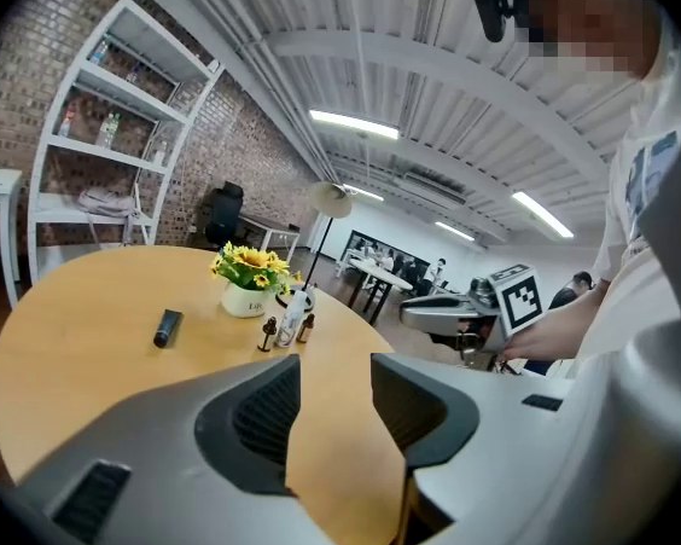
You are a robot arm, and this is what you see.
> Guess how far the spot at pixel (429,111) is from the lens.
172.2 cm.
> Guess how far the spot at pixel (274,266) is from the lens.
45.2 cm.
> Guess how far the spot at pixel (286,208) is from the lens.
414.9 cm.
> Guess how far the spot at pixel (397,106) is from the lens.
188.3 cm.
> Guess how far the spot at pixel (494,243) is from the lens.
404.1 cm.
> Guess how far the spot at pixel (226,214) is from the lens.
208.5 cm.
